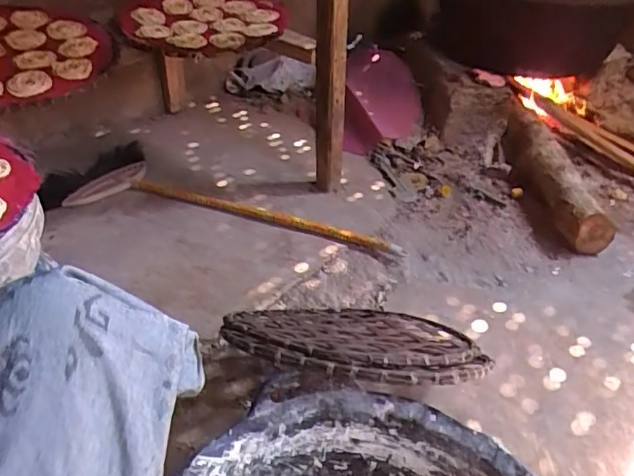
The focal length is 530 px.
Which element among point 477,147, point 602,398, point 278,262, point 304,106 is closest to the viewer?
point 602,398

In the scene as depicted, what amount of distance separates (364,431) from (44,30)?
90.7cm

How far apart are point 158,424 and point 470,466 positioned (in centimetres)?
36.6

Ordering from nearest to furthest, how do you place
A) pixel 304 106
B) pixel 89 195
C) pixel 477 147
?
pixel 89 195, pixel 477 147, pixel 304 106

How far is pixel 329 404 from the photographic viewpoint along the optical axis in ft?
2.02

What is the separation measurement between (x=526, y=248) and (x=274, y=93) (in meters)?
0.89

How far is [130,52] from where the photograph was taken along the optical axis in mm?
995

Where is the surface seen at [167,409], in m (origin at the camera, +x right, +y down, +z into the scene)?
(-0.109, 0.125, 0.387)

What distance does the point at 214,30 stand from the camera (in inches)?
40.36

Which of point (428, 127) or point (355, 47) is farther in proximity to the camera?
point (355, 47)

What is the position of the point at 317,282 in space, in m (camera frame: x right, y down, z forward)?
(0.000, 0.085, 1.023)

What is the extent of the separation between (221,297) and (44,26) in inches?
23.92

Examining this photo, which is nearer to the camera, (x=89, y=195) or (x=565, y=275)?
(x=565, y=275)

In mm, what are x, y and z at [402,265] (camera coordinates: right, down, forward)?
(169, 55, 1063)

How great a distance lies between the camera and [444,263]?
1085mm

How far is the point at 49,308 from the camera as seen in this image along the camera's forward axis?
34.9cm

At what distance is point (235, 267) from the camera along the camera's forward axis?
1.04 meters

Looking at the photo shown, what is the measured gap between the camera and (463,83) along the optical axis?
1.38 m

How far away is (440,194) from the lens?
1.27 m

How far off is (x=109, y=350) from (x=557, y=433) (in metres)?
0.67

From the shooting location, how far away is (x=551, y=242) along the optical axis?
1112 millimetres

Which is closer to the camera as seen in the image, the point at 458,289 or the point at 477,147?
the point at 458,289

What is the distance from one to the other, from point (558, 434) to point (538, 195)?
1.928ft
